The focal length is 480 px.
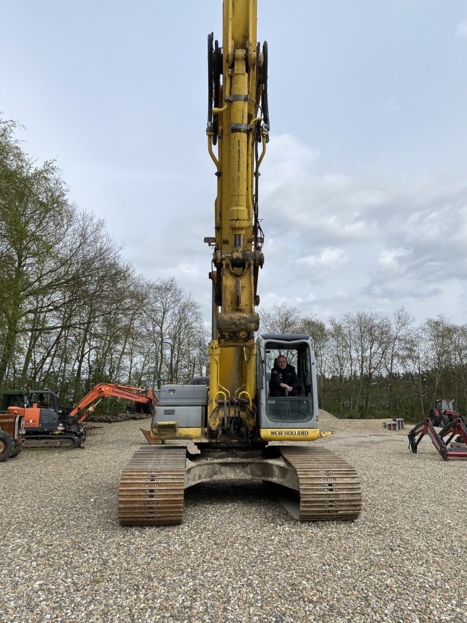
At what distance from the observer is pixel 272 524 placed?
238 inches

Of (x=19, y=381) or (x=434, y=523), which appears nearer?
(x=434, y=523)

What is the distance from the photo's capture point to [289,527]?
5.91 meters

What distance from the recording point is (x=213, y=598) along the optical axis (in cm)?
392

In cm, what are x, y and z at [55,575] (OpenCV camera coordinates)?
(-163, 240, 437)

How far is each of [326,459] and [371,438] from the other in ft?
46.3

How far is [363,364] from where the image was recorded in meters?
38.9

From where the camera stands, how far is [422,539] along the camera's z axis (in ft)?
18.1

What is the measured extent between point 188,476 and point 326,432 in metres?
2.23

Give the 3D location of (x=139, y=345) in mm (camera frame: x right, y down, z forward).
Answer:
(-6587, 2373, 33700)

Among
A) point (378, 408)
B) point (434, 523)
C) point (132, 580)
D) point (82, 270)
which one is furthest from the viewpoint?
point (378, 408)

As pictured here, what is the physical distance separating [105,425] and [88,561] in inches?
805

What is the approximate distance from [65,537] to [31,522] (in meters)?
1.01

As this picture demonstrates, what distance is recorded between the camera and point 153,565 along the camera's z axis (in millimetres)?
4617

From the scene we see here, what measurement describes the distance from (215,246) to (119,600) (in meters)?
4.75

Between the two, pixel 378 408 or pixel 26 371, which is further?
pixel 378 408

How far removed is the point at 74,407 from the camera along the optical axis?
54.9 feet

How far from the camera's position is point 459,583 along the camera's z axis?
14.0 ft

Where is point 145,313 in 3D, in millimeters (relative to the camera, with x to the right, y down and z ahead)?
(-5235, 124, 28652)

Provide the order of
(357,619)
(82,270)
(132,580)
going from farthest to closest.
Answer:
(82,270)
(132,580)
(357,619)

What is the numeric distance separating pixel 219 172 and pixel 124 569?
5.35 m

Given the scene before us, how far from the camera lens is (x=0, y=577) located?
14.4 feet

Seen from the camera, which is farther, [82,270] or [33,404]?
[82,270]
